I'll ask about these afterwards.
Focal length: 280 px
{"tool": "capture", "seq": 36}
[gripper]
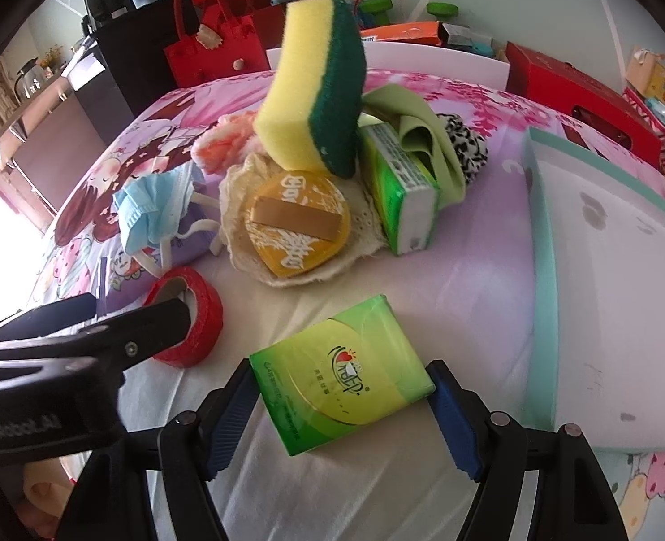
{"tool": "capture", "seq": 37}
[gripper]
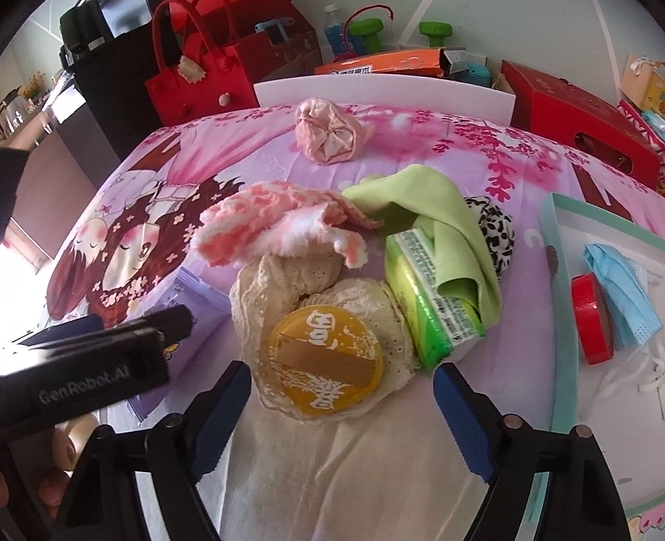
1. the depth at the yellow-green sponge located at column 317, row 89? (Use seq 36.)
97 mm
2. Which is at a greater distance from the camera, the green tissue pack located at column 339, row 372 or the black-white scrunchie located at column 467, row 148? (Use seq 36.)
the black-white scrunchie
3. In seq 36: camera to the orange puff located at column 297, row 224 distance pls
129 mm
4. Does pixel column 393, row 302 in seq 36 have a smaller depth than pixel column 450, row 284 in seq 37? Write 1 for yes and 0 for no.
0
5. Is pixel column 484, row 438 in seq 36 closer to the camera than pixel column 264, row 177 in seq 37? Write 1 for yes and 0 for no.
1
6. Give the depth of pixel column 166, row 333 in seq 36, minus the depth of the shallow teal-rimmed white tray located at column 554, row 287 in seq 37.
-50 mm
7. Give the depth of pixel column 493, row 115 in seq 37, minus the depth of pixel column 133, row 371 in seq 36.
163 mm
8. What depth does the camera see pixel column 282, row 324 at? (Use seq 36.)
136 mm
